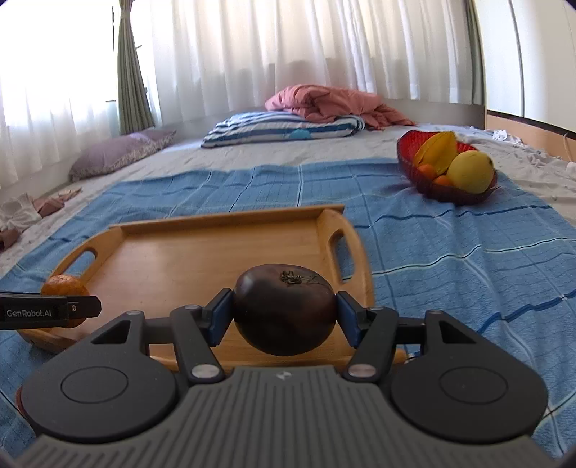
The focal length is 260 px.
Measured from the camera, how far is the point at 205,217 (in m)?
0.370

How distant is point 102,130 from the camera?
1260 mm

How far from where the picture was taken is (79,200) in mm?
640

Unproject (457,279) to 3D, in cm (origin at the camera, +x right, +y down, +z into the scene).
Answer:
(16.8, 5.0, 22.0)

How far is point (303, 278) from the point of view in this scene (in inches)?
5.09

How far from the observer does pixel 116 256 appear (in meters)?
0.328

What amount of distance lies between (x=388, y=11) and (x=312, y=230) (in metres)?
1.672

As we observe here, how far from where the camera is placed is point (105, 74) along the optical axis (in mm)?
1235

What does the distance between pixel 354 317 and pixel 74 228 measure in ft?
1.937

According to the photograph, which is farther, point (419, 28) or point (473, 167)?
point (419, 28)

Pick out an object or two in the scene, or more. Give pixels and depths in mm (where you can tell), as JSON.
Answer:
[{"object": "red bowl", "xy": [414, 173], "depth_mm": 425}, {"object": "orange", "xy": [63, 284]}, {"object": "dark purple fruit", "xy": [284, 310], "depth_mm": 116}]

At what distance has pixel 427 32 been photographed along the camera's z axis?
1.159 meters

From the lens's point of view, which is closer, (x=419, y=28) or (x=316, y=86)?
(x=316, y=86)

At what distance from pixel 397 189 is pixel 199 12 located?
168.5 cm

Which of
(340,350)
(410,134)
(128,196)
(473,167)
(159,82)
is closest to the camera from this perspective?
(340,350)

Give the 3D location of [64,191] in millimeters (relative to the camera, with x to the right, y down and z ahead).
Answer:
(-977, -165, 885)

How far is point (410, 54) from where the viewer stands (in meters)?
1.249

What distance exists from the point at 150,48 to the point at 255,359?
1.930m
